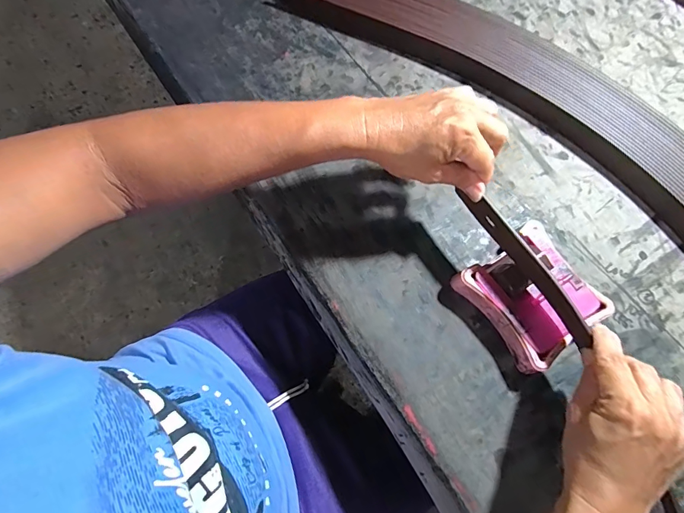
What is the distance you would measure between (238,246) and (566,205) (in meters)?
0.938

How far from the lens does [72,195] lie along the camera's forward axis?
0.274 metres

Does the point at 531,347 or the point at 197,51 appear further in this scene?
the point at 197,51

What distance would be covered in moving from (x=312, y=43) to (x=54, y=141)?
0.337 m

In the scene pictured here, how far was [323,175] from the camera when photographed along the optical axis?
45.7 centimetres

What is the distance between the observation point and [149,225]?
1.229m

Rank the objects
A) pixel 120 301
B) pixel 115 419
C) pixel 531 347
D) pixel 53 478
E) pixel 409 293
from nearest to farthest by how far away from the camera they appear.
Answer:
pixel 53 478, pixel 115 419, pixel 531 347, pixel 409 293, pixel 120 301

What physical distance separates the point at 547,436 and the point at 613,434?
0.105 metres

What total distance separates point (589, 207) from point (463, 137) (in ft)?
0.771

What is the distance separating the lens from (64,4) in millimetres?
1425

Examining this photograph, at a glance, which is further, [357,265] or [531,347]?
[357,265]

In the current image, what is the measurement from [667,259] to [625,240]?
4.8 cm

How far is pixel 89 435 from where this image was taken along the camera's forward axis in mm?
227

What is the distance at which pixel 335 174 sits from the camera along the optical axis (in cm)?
45.7

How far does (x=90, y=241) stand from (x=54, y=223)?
1129 millimetres

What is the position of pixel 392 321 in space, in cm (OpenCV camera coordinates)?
(5.2, 6.7, 41.1)

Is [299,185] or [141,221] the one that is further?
[141,221]

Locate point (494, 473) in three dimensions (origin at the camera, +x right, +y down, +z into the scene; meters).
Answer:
(0.142, 0.202, 0.373)

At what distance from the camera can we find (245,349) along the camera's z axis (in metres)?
0.511

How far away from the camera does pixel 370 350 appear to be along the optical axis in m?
0.404

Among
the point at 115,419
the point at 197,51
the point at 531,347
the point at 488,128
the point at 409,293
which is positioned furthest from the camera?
the point at 197,51

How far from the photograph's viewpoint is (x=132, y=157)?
294 millimetres

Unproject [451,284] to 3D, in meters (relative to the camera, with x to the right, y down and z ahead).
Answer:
(0.116, 0.029, 0.422)
